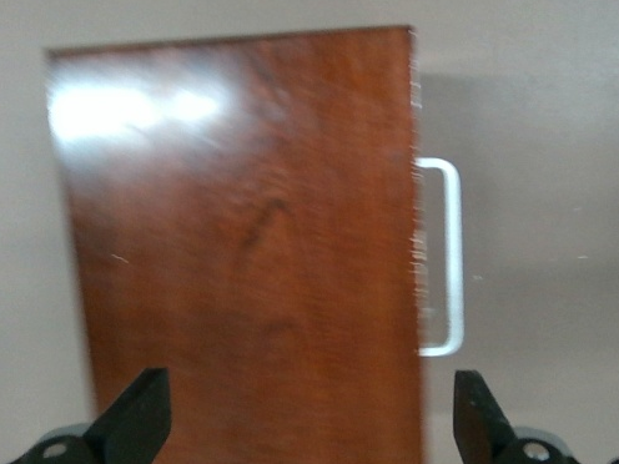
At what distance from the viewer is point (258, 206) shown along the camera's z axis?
345 millimetres

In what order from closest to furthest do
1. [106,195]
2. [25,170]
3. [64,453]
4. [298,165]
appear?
[64,453] < [298,165] < [106,195] < [25,170]

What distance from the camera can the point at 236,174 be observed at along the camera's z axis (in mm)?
342

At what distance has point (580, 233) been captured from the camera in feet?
1.726

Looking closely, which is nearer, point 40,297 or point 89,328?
point 89,328

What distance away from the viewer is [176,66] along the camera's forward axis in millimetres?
335

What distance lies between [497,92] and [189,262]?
0.374 metres

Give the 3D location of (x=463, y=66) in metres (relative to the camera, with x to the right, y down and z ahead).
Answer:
(0.168, -0.181, 0.511)

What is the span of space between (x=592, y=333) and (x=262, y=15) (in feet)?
1.713

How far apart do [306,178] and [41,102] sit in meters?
0.406

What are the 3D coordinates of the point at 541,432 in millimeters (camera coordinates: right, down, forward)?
(278, 241, 570)

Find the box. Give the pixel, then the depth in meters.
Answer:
[238, 246], 0.351 meters

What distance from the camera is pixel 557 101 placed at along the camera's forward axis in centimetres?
50.5

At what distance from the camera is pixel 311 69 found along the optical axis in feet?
1.059

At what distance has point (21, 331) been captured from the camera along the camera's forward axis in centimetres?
62.8

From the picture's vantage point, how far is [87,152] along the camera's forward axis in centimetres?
35.4

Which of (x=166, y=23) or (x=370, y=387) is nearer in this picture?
(x=370, y=387)

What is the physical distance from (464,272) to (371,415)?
246mm
